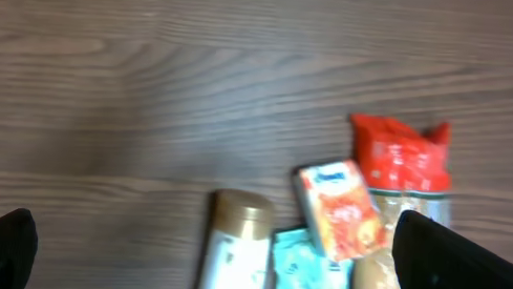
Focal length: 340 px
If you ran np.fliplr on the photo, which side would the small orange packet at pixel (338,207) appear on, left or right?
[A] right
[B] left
[B]
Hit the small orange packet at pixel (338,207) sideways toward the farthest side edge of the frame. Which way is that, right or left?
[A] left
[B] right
[A]
